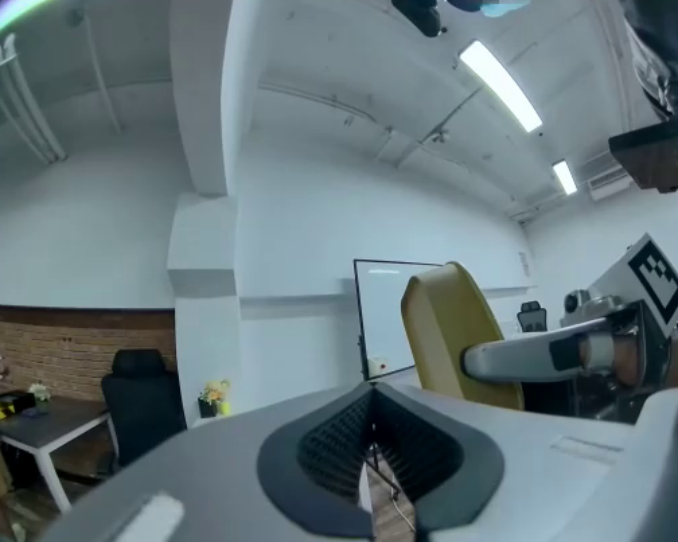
How far does the camera sit from the point at x=217, y=301?
Options: 0.18 m | 0.65 m | 0.34 m | 1.24 m
Answer: 1.24 m
is the point at x=385, y=123 more distant from the lens than the point at x=281, y=250
Options: No | Yes
Answer: Yes
I'd like the distance from the camera to the point at x=478, y=117.
Options: 0.66 m | 1.71 m | 1.07 m
Answer: 1.71 m
How far back from the lens is the point at x=302, y=265?
Options: 1.55 m | 2.61 m
Answer: 1.55 m
